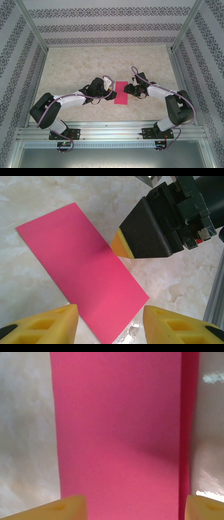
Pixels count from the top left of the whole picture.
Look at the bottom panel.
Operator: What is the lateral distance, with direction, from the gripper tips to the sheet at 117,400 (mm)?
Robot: 10mm to the left
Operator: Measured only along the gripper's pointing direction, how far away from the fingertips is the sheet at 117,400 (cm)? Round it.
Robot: 5cm
